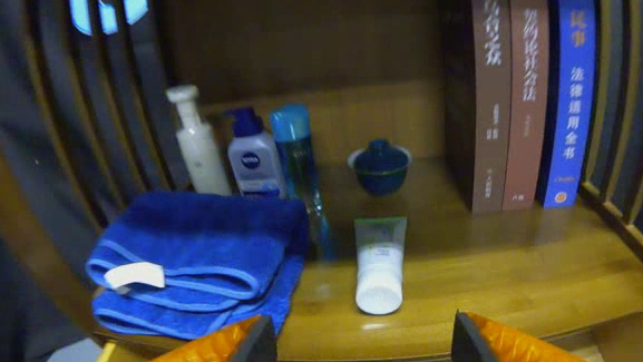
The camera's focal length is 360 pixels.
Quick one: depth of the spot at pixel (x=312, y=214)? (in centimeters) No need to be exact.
43
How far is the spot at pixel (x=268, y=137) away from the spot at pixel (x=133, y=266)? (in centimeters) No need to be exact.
23
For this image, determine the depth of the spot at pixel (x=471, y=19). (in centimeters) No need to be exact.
27
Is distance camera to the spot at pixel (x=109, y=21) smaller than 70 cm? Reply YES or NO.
YES
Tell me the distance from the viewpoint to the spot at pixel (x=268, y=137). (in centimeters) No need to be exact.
42
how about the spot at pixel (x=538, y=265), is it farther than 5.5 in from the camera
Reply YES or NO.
YES
